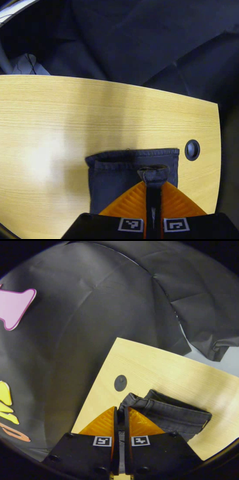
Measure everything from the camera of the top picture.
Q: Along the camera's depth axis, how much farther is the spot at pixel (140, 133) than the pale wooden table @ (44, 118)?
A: 5.2 cm.
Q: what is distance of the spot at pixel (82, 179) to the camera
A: 20.4 cm.
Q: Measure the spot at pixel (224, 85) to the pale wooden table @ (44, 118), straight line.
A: 52.2 cm.
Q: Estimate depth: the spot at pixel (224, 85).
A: 36.4 cm.
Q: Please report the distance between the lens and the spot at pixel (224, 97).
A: 36.3 cm.
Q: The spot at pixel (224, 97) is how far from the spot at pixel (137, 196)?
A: 45.4 cm.
